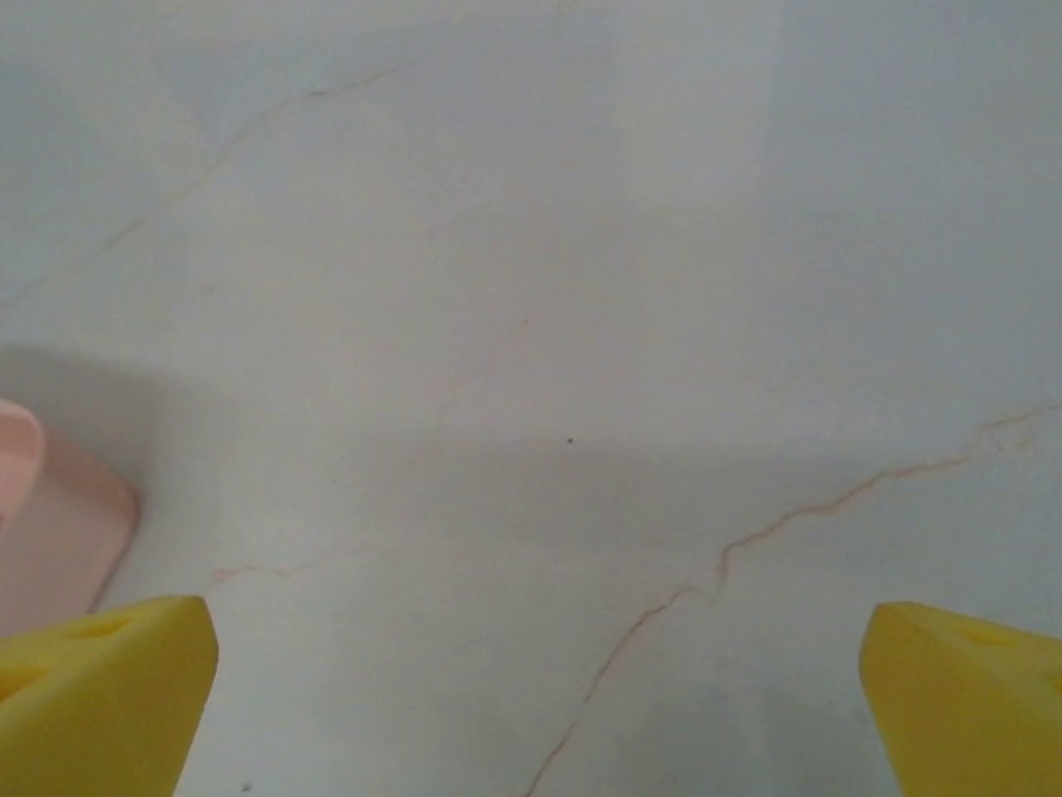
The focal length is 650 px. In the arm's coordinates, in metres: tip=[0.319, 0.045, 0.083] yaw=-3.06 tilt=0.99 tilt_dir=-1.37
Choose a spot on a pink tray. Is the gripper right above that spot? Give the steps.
Pink tray: at (68, 510)
Going straight down, the gripper lands at: (588, 683)
Error right in the picture ≈ -0.133 m
Error up in the picture ≈ 0.040 m
Picture right, in the arm's axes = (cos(yaw), sin(yaw)) = (cos(-3.06), sin(-3.06)) = (-0.997, -0.082)
Picture up, in the arm's axes = (-sin(yaw), cos(yaw)) = (0.082, -0.997)
Move = error right × picture right + error up × picture up = -0.133 × (-0.997, -0.082) + 0.040 × (0.082, -0.997) = (0.136, -0.029) m
Target = tip + move = (0.319, 0.045) + (0.136, -0.029) = (0.455, 0.016) m
Length of the move = √(0.136² + (-0.029)²) = 0.139 m
Lined up (within 0.02 m)? 0.139 ≥ 0.02, so no
